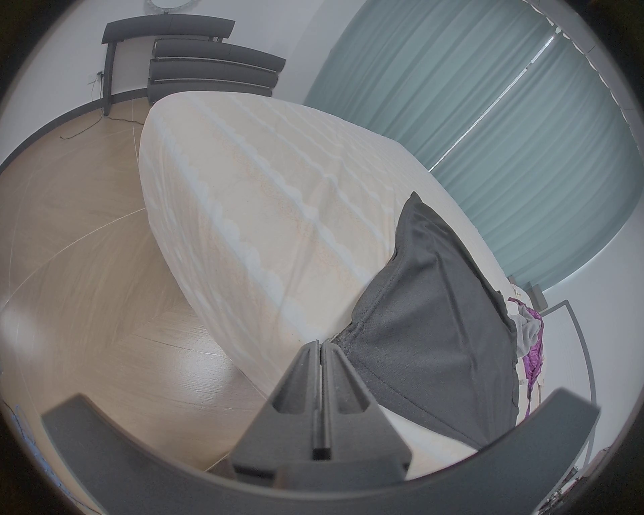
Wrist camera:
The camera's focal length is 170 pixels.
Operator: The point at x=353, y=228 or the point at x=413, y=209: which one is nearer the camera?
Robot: the point at x=353, y=228
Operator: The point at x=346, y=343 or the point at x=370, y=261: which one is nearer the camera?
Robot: the point at x=346, y=343
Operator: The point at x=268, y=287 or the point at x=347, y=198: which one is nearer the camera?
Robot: the point at x=268, y=287
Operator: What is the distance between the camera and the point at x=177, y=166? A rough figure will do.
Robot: Somewhere near 15 centimetres.
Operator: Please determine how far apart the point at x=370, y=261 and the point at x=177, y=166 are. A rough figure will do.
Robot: About 24 centimetres, straight-line.
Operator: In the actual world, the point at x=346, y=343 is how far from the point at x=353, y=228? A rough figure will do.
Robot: Close to 13 centimetres.
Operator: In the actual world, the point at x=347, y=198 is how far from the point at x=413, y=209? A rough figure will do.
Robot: Approximately 18 centimetres.
